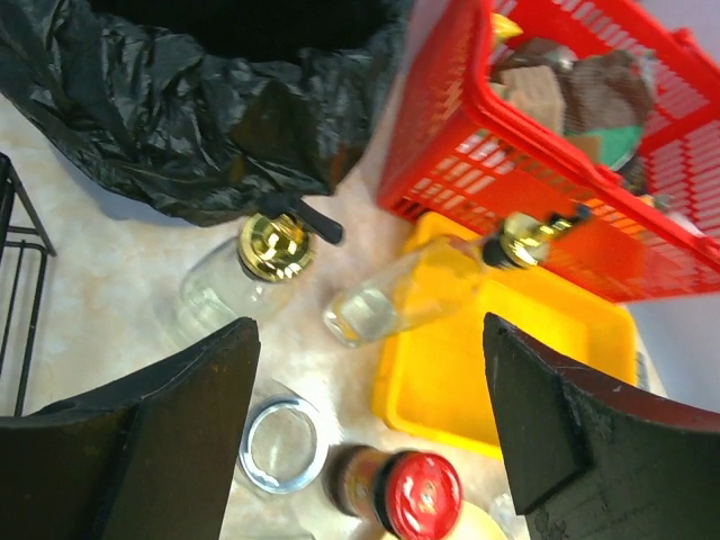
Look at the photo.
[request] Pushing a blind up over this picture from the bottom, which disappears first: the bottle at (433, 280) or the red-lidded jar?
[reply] the red-lidded jar
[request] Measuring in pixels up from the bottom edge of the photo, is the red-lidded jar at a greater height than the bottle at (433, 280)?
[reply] no
